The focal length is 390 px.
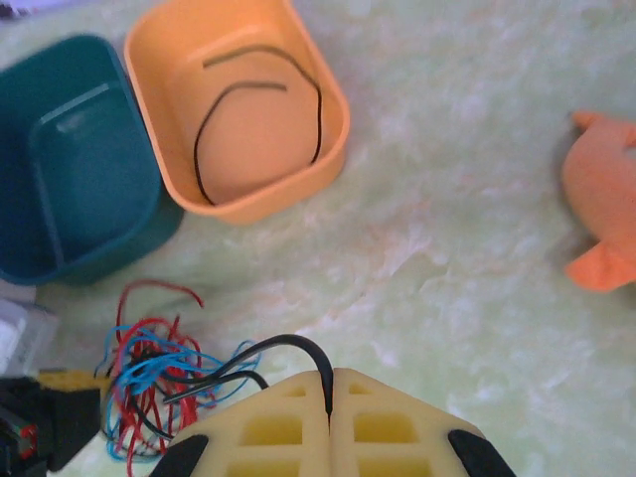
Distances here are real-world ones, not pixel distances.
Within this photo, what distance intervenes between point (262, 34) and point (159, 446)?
0.417 meters

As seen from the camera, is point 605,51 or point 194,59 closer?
point 605,51

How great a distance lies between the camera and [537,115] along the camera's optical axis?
0.354 metres

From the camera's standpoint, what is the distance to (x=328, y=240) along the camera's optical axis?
13.81 inches

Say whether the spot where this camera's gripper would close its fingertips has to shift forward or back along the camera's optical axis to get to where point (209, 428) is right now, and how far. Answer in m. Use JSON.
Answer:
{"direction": "back", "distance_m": 0.027}

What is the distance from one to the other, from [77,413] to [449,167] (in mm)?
357

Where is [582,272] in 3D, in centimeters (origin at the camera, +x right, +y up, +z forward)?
(19.2, -2.5, 28.1)

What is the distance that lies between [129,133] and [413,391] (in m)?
0.382

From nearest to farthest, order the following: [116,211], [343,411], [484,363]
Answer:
[343,411] < [484,363] < [116,211]

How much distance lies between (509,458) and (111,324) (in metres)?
0.353

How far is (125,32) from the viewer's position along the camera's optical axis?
470 mm

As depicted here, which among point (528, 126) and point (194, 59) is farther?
point (194, 59)

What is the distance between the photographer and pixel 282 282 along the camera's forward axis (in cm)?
34.6

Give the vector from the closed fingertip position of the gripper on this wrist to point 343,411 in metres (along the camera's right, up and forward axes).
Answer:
(0.002, 0.005, -0.022)

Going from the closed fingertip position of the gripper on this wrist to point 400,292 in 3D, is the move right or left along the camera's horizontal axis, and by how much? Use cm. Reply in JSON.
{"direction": "right", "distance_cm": 6.6}

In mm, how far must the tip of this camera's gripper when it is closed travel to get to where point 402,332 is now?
238

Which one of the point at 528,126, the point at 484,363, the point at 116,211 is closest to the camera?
the point at 484,363

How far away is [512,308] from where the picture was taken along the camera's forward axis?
310 millimetres

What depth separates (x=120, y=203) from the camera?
39.3 cm

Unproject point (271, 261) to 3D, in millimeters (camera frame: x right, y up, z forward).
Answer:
(-45, -21, 354)

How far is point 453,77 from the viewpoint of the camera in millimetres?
380

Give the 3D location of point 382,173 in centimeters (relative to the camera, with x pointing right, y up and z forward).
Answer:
(5.7, 6.1, 36.2)

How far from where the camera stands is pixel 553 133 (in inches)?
13.66

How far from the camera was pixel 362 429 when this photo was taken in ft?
0.232

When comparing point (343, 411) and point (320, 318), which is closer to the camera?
point (343, 411)

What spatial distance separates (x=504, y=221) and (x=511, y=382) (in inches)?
5.15

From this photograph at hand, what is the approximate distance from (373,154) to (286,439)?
324 mm
